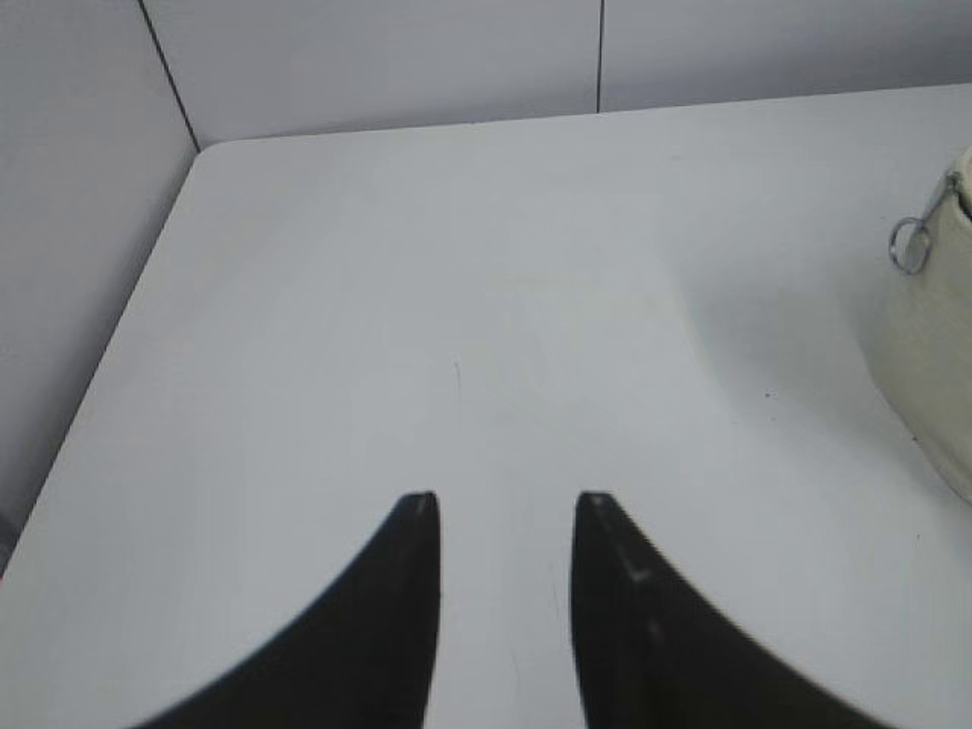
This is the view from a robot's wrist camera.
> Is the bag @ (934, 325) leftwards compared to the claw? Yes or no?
No
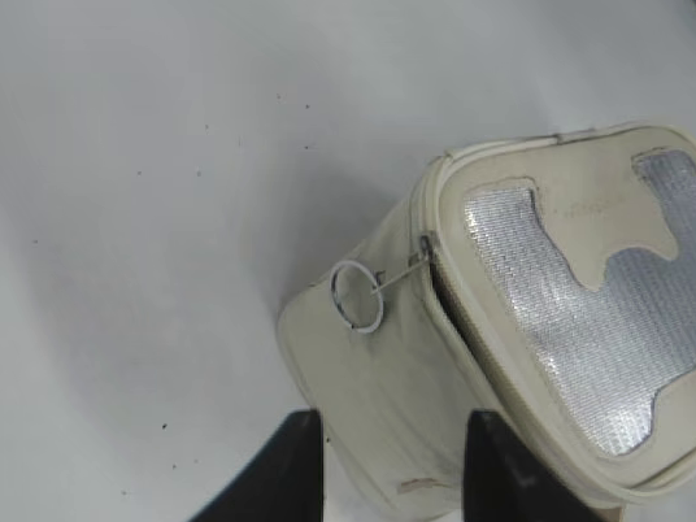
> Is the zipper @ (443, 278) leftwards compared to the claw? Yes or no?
No
